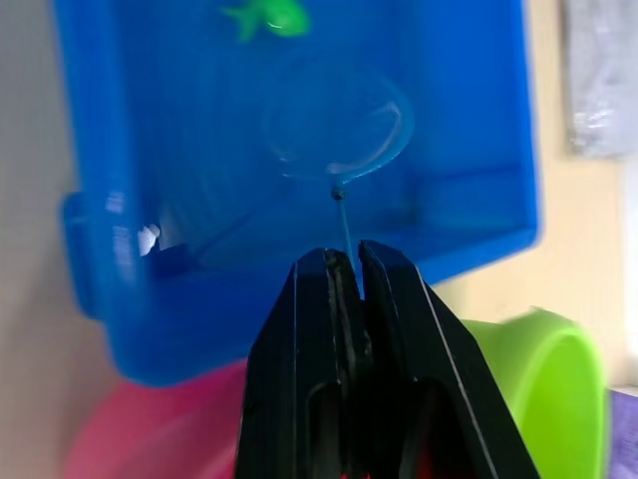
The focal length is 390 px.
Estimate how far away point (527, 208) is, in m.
0.190
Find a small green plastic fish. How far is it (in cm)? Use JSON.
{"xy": [266, 17], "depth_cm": 15.8}
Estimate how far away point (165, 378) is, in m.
0.089
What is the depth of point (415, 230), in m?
0.205
